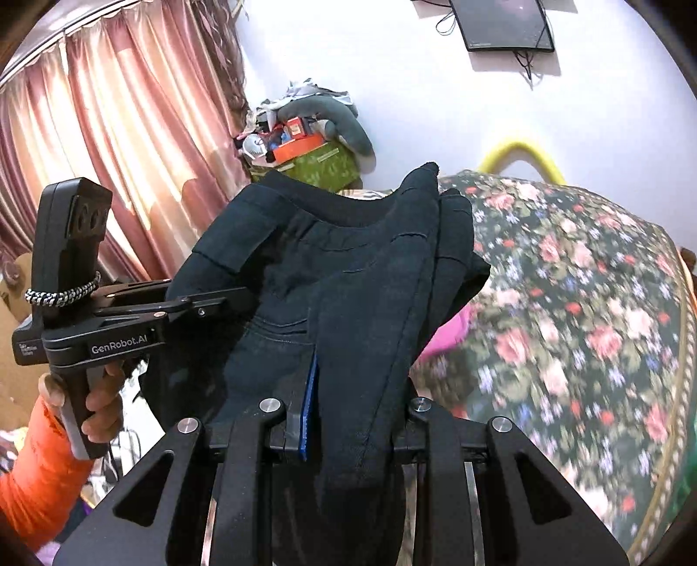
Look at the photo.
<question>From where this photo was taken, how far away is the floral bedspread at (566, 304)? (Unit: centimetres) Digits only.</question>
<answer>29.2</answer>
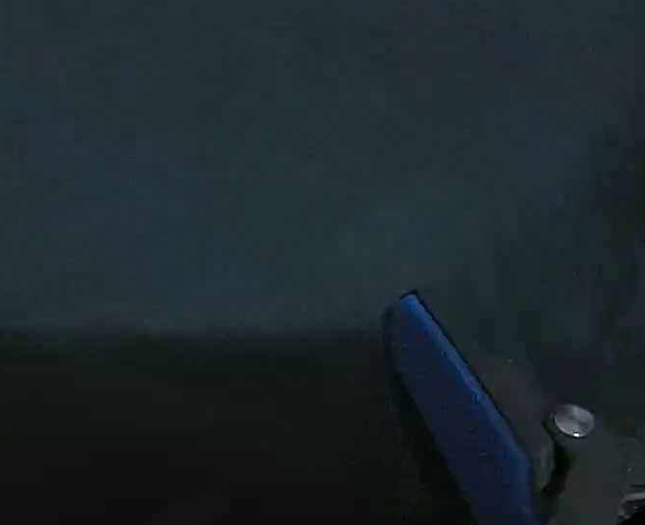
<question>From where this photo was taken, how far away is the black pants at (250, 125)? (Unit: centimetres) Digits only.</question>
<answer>14.6</answer>
